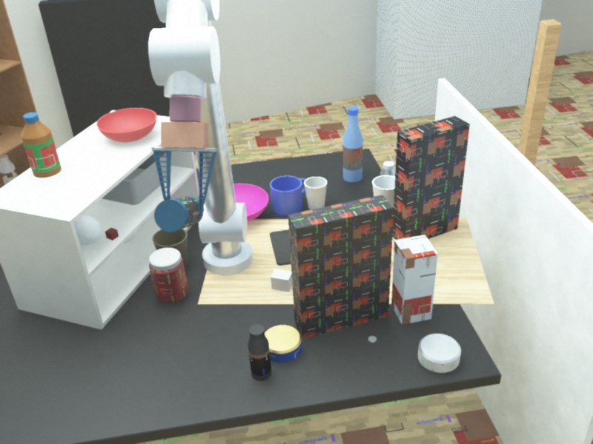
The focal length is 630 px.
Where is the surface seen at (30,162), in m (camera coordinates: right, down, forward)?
(-0.596, -0.134, 1.404)

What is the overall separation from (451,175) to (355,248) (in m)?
0.438

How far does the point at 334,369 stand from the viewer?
4.244 ft

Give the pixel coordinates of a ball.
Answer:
[87, 229]

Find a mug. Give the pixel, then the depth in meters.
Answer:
[287, 198], 1.760 meters

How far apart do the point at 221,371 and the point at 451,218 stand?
0.741m

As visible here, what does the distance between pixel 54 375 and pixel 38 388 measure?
0.042 meters

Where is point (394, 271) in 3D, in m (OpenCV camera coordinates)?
(0.217, 0.110, 1.383)

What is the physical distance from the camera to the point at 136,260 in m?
1.626

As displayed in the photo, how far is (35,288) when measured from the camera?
1428mm

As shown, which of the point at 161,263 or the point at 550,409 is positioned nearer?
the point at 161,263

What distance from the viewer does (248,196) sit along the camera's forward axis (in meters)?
1.846

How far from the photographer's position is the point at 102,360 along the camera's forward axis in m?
1.344

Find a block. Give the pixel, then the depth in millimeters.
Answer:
(281, 280), 1492 millimeters

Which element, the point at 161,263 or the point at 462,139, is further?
the point at 462,139

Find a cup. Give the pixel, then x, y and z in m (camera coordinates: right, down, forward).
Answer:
(316,192), at (0.055, -0.084, 1.758)

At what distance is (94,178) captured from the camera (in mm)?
1405

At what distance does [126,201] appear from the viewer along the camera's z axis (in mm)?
1582

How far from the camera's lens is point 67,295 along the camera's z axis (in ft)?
4.597

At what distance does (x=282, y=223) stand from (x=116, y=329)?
0.553 metres
